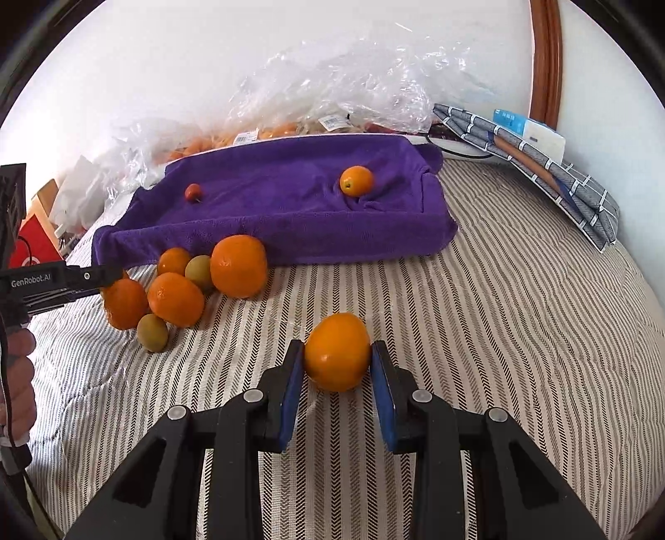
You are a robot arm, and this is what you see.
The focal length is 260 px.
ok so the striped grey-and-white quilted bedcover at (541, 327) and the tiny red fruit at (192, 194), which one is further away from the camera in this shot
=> I'd go with the tiny red fruit.
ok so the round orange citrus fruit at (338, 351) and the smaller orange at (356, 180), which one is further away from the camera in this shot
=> I'd go with the smaller orange.
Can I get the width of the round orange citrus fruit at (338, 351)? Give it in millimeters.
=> About 29 millimeters, judging by the image.
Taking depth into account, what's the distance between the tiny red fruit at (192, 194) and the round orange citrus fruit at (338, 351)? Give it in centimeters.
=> Roughly 26.9 centimeters in a straight line.
